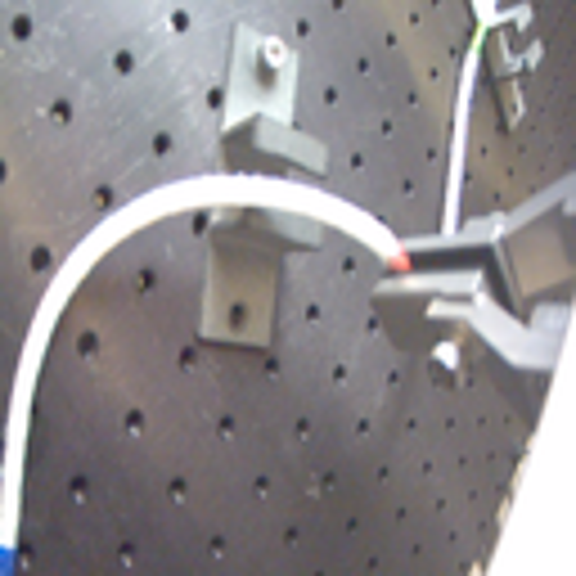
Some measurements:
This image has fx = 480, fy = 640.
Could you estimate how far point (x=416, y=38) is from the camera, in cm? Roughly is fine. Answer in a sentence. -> Point (x=416, y=38) is at a depth of 23 cm.
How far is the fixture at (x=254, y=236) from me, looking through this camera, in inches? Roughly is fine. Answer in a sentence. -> Relative to the camera, the fixture at (x=254, y=236) sits at a depth of 6 in.
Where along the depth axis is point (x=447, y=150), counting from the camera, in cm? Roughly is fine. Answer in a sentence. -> Measured from the camera, point (x=447, y=150) is 24 cm away.
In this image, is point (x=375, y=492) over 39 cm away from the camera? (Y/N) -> N
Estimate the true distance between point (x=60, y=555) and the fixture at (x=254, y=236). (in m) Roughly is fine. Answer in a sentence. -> A straight line from point (x=60, y=555) to the fixture at (x=254, y=236) would be 0.10 m long.
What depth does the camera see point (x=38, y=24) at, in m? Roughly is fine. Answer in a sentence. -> The range from the camera to point (x=38, y=24) is 0.12 m.
